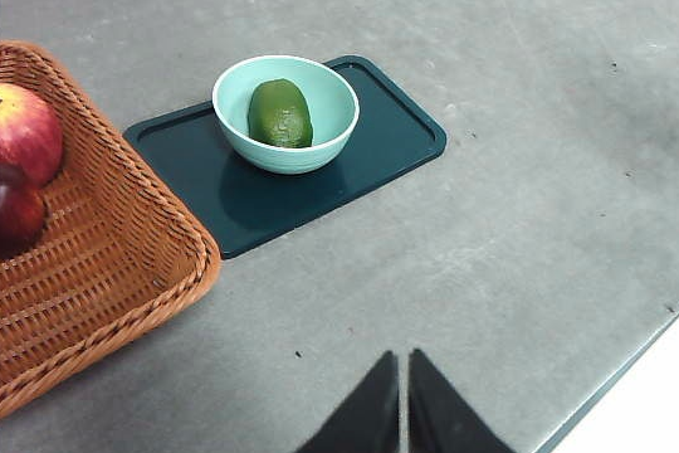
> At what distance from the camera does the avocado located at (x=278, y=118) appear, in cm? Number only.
47.6
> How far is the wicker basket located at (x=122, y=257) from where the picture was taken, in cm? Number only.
41.6
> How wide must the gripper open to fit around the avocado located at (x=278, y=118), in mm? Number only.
51
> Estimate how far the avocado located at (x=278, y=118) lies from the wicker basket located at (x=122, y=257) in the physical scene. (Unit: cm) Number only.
16.2
